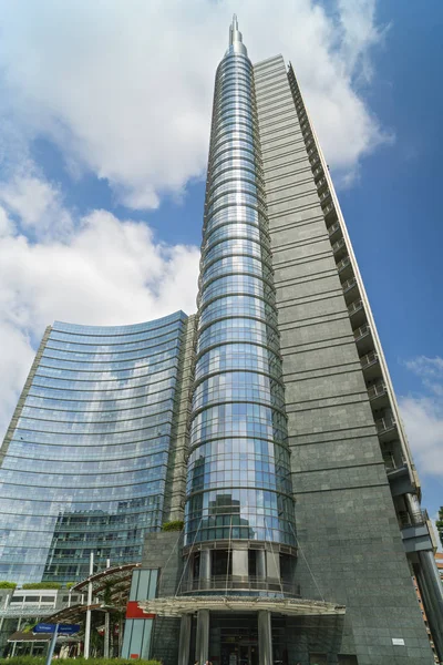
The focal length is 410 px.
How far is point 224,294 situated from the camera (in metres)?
56.8

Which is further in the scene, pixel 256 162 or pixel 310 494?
pixel 256 162

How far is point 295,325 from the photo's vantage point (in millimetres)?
56250

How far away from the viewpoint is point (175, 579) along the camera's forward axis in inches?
1606

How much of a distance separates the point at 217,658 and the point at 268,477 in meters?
16.1

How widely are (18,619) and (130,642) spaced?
32.3m

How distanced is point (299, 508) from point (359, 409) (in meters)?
12.7

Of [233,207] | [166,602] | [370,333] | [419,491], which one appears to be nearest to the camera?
[166,602]

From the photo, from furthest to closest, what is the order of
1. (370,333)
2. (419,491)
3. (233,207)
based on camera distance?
(233,207) > (370,333) > (419,491)

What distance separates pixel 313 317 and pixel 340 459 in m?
19.8

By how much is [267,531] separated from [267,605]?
7.65 m

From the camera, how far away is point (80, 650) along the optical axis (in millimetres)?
48750

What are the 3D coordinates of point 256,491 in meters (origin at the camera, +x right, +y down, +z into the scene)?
(3.49, 15.89, 40.53)

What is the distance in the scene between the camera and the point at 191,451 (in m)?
47.0

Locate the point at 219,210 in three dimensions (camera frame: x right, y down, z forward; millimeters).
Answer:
(-278, -20486, 67875)

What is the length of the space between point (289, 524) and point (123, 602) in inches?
858

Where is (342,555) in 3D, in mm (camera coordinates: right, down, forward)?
(11449, 21069, 38281)

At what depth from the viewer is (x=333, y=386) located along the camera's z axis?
4881cm

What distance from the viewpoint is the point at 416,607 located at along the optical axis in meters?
33.8

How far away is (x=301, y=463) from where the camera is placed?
45156 millimetres

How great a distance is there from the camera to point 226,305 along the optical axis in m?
55.6

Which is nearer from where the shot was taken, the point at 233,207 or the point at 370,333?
the point at 370,333
